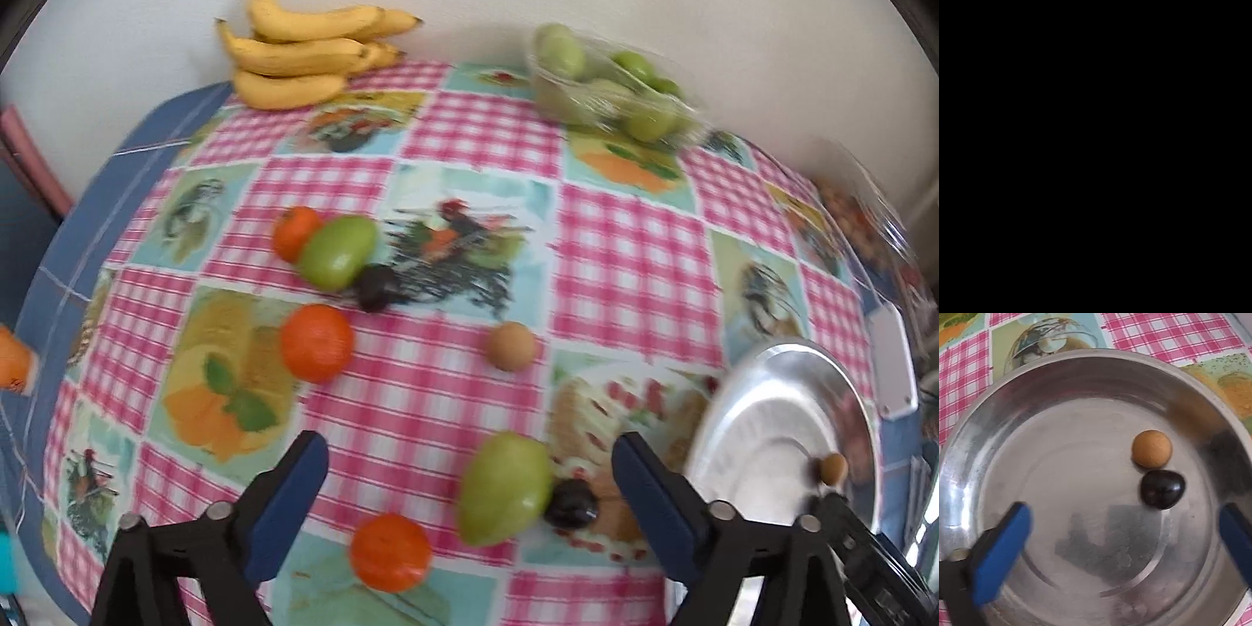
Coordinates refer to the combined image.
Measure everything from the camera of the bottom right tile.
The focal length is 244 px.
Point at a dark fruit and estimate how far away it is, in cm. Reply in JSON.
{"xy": [1162, 489], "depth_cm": 14.9}
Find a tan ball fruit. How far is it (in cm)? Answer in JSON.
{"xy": [1152, 449], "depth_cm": 15.6}
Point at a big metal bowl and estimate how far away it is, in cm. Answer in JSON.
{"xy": [968, 441], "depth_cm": 16.1}
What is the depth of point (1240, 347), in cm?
20.8
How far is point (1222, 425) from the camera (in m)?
0.15
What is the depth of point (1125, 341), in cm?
21.4
